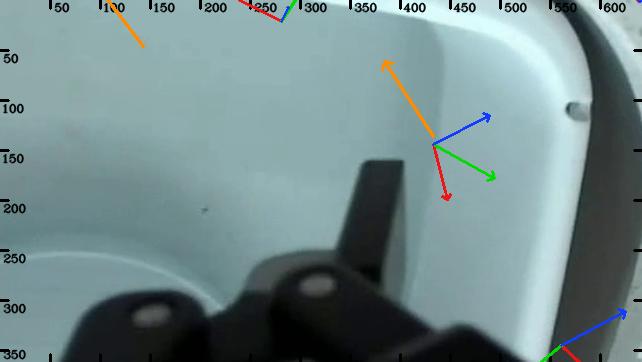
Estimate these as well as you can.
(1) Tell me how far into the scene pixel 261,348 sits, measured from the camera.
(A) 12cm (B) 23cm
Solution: A
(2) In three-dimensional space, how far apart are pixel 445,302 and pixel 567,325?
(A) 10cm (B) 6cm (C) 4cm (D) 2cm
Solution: B
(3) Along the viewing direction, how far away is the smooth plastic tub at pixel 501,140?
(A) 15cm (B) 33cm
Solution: B
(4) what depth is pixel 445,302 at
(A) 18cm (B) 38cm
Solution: B
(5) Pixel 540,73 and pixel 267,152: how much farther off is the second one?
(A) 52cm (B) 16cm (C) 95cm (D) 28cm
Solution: B
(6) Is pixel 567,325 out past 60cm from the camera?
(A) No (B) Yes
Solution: A
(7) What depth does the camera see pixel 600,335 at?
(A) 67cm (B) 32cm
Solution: B
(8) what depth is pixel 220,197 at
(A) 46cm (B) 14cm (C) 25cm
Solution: A
